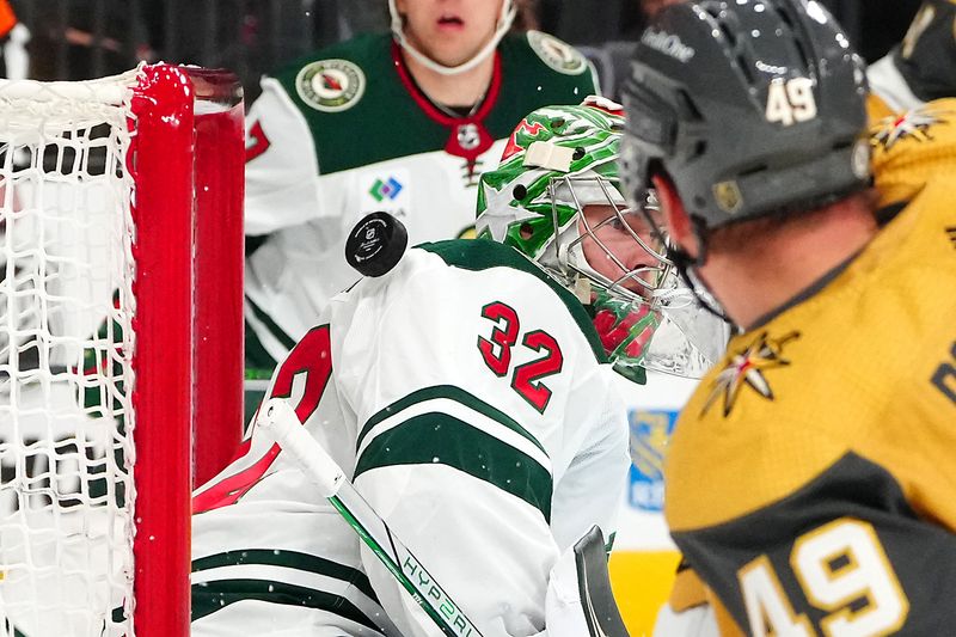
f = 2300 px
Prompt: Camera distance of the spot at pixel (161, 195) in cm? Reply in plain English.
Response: It's roughly 240 cm from the lens.

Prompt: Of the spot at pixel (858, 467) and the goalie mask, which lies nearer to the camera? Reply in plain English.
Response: That's the spot at pixel (858, 467).

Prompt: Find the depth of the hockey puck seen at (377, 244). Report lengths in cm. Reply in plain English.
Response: Maybe 257 cm.

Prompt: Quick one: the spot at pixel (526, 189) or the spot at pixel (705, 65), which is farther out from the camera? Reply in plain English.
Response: The spot at pixel (526, 189) is deeper.

